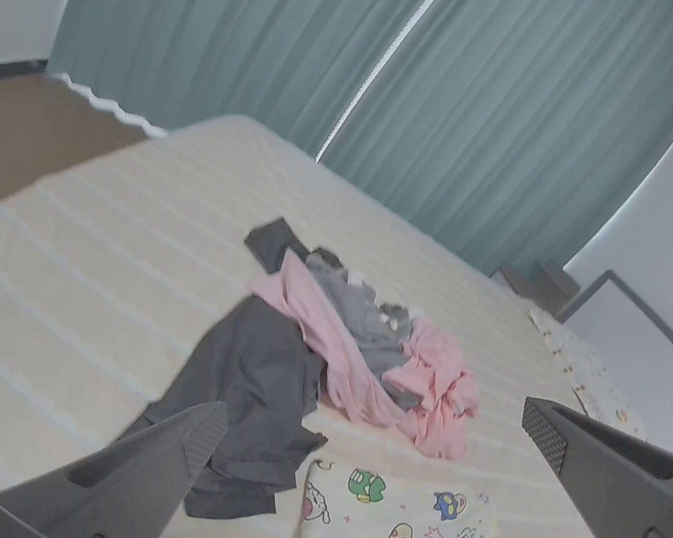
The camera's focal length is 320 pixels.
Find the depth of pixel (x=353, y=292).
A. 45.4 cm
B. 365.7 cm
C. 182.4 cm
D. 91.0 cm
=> A
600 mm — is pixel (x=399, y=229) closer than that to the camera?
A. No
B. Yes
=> A
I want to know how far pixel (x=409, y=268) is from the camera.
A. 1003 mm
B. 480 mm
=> A
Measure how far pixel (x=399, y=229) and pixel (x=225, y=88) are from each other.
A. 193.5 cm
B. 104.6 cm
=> B
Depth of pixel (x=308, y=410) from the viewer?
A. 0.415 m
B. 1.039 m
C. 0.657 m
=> A
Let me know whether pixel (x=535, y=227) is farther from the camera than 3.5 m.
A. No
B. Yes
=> A
